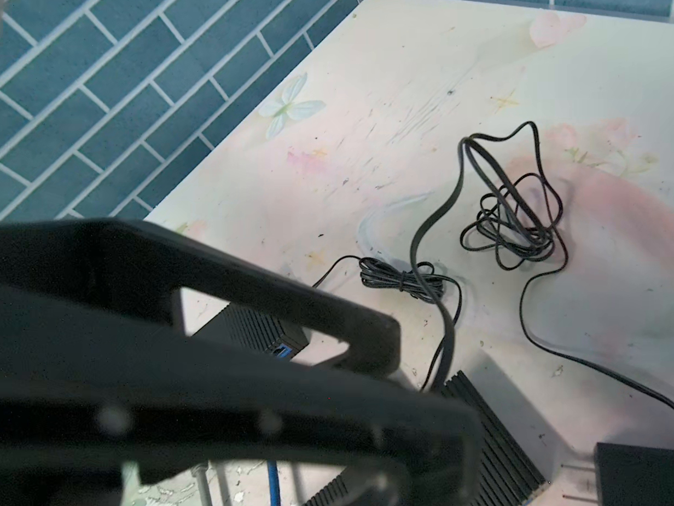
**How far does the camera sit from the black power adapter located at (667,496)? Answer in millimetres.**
130

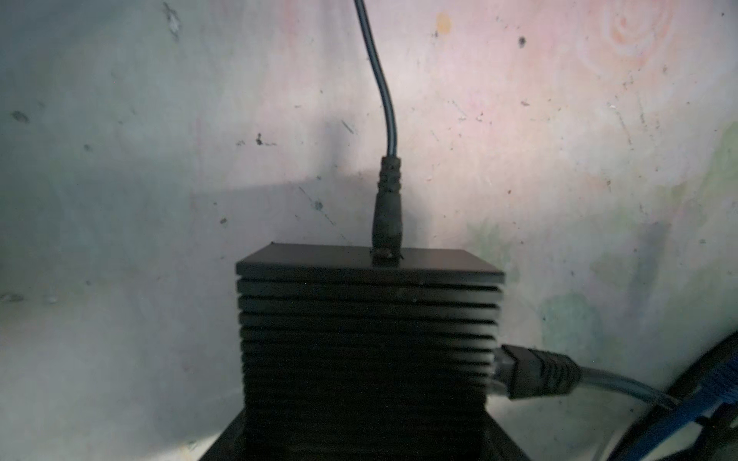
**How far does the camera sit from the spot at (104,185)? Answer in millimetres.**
76

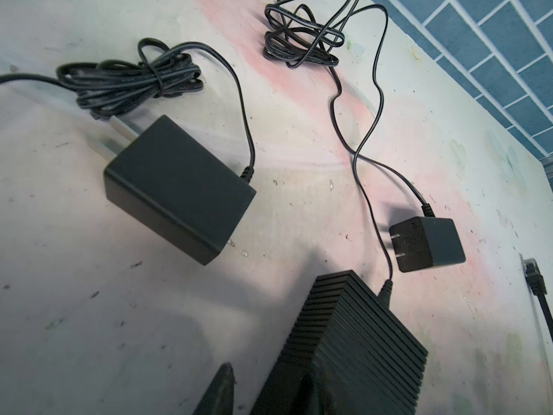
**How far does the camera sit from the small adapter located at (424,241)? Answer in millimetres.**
173

